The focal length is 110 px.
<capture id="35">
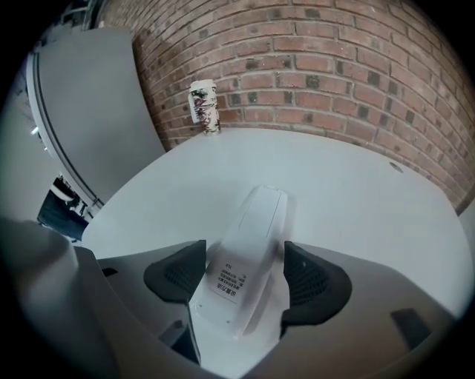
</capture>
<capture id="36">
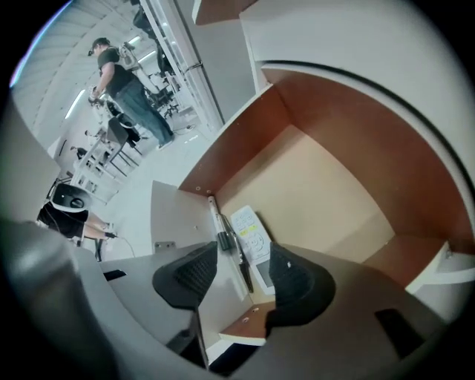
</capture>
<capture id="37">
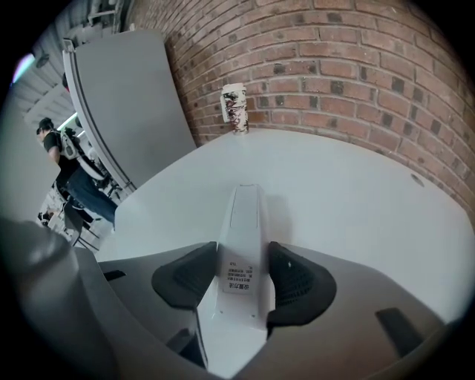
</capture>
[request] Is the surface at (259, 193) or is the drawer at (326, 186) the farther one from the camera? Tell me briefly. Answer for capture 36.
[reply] I think the surface at (259, 193).
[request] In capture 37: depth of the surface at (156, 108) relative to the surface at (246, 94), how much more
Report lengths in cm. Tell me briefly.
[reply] Roughly 6.5 centimetres farther from the camera.
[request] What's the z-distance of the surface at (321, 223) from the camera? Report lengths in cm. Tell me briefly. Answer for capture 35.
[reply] Its depth is about 12.0 centimetres.
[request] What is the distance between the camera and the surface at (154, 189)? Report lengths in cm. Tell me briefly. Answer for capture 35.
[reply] Roughly 19.4 centimetres.
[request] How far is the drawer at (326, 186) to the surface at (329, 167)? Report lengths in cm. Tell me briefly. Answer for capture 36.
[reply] I get 3.0 centimetres.
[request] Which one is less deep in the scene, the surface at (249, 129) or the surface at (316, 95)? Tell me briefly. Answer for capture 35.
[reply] The surface at (316, 95) is closer.
